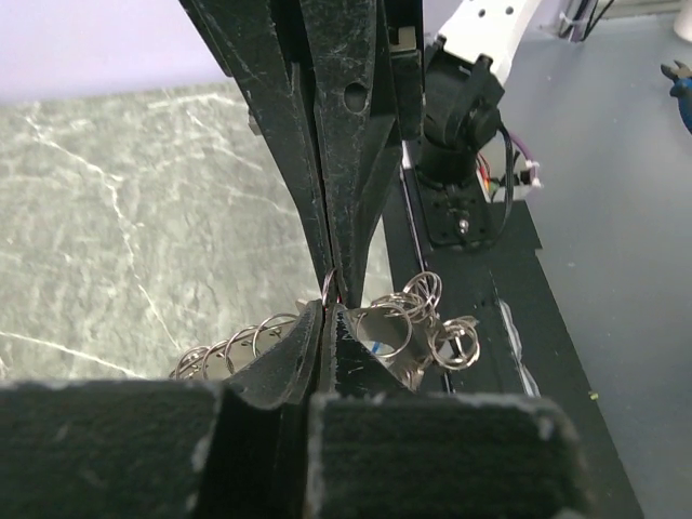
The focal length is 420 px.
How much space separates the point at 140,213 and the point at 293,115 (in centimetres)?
43.0

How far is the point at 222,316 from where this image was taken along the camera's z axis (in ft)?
1.377

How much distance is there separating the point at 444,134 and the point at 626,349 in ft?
0.827

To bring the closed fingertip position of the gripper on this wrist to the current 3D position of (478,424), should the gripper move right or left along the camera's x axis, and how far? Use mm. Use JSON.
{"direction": "right", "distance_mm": 16}

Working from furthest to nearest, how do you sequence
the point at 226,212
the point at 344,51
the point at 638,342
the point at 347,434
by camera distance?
the point at 226,212
the point at 638,342
the point at 344,51
the point at 347,434

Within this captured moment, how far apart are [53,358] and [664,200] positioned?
655 millimetres

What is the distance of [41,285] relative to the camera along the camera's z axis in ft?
1.483

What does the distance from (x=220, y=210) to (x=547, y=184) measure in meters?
0.378

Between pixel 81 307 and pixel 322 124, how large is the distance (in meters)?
0.413

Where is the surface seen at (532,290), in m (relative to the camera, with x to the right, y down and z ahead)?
(0.183, 0.027, 0.410)

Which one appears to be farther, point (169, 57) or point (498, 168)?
point (169, 57)

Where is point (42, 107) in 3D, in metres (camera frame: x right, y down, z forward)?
(-0.448, -0.229, 0.621)

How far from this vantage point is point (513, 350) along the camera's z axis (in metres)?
0.380

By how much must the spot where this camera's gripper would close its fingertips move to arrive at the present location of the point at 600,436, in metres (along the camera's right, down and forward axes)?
(0.212, 0.123, 0.188)

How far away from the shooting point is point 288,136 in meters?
0.136

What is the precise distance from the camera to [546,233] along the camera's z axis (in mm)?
445

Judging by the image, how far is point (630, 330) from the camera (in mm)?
383

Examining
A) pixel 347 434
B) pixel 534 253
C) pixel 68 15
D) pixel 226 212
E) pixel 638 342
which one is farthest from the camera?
pixel 68 15

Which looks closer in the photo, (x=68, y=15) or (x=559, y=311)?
(x=559, y=311)

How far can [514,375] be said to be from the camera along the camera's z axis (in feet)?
1.210

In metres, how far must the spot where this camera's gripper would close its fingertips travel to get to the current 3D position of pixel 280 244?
0.321

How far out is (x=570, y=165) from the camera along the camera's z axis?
494 millimetres

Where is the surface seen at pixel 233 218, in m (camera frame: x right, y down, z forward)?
(-0.128, -0.050, 0.486)

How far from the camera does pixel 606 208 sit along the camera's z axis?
1.502 ft

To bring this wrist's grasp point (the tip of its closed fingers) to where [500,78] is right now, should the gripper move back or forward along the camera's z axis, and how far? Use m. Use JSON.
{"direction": "forward", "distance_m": 0.217}

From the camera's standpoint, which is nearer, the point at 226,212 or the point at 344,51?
the point at 344,51

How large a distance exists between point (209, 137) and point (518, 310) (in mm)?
437
